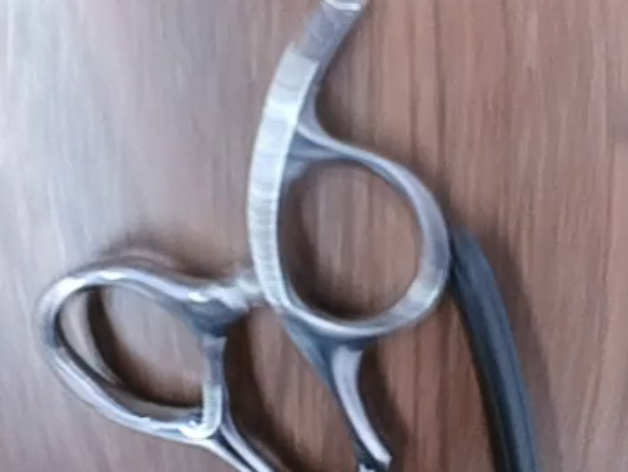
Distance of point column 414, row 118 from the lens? approximately 76 millimeters
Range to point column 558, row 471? approximately 90 millimeters
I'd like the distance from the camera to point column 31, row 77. approximately 76 millimeters
